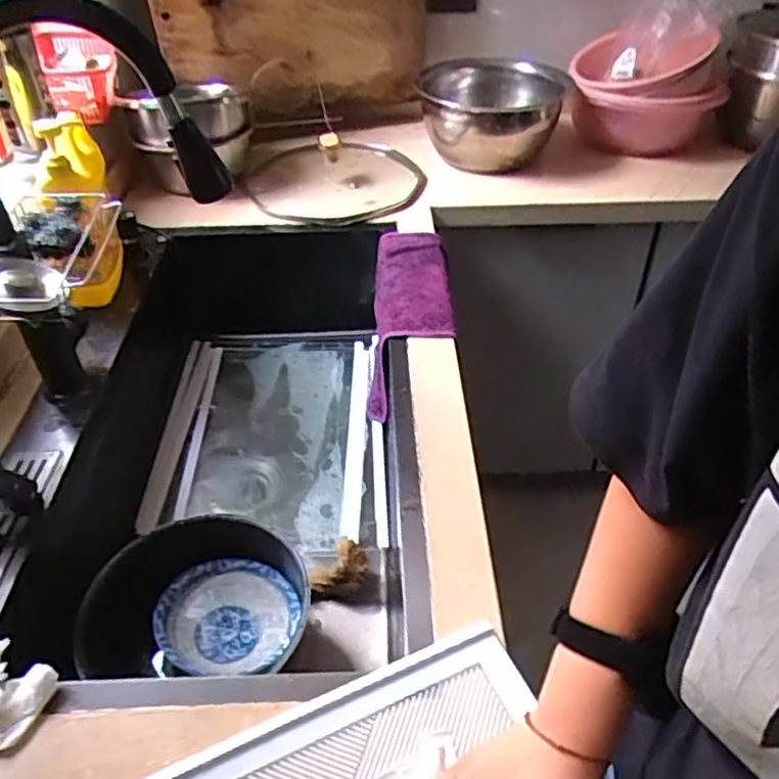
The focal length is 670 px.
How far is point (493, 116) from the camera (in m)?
1.263
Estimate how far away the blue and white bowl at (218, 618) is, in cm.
74.2
